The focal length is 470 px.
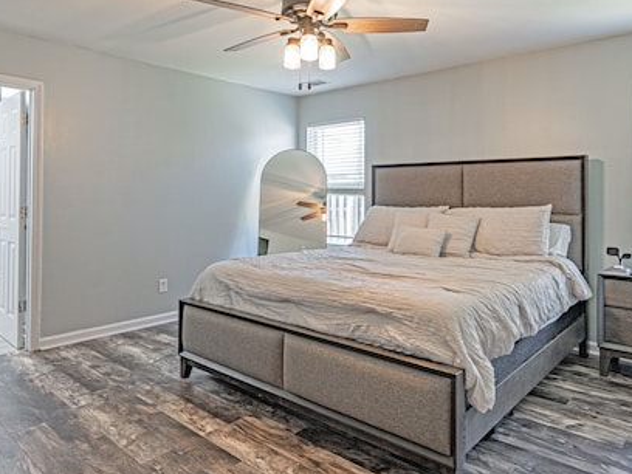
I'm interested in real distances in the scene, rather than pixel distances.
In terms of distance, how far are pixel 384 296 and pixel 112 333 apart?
310cm

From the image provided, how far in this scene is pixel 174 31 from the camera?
3.60 meters

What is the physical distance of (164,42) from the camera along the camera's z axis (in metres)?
3.87

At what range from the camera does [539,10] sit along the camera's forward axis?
3088 mm

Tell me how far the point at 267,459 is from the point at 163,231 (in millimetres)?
2977

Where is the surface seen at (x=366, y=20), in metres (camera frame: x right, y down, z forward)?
(0.28, -1.19, 2.51)

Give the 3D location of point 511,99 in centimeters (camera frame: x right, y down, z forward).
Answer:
(180, -126, 418)

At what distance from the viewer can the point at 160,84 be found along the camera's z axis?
4.63m

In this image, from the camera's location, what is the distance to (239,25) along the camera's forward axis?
11.3ft

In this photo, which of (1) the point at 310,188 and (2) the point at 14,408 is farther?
(1) the point at 310,188

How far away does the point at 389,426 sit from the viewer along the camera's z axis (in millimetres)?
2190

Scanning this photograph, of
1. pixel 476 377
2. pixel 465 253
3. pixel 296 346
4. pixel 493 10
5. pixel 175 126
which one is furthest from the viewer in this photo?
pixel 175 126

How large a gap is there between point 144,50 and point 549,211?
3696 millimetres

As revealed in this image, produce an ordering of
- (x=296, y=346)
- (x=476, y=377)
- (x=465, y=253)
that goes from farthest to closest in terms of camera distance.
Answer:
(x=465, y=253) → (x=296, y=346) → (x=476, y=377)

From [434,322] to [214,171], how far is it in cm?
366

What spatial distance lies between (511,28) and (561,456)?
2901 mm

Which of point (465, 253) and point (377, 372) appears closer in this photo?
point (377, 372)

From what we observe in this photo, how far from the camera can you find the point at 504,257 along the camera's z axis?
11.7 feet

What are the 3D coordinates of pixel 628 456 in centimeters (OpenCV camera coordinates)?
(154, 108, 232)

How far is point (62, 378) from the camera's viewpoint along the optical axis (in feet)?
11.1

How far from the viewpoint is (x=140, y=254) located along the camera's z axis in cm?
461

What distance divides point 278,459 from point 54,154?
315 cm

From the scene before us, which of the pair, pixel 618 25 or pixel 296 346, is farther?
pixel 618 25
